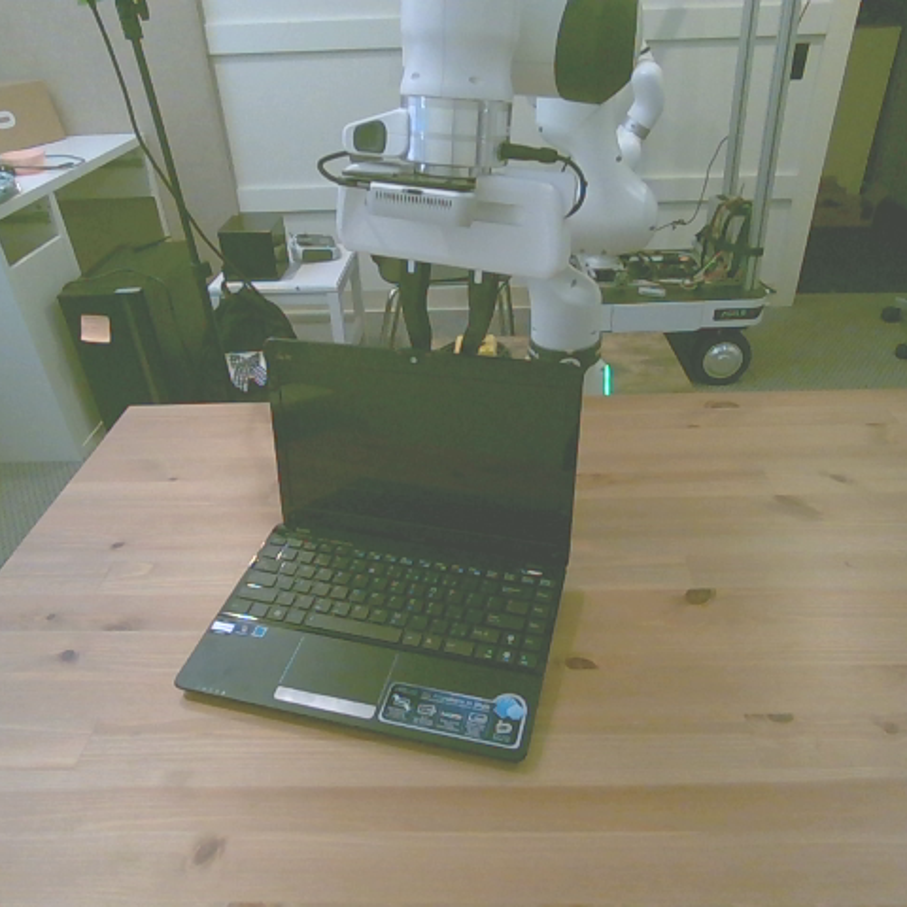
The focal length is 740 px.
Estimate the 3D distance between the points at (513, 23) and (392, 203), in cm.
15.8
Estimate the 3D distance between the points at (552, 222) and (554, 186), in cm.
2.5
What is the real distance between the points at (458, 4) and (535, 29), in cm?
9.2
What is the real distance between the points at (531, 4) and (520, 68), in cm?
4.4
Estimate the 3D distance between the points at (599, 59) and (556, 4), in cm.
5.1
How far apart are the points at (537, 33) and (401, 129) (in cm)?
13.3
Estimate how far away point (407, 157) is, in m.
0.558
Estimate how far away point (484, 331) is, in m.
0.632
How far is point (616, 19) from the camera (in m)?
0.556
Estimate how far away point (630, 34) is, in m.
0.567
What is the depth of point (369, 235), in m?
0.619
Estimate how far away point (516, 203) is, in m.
0.562
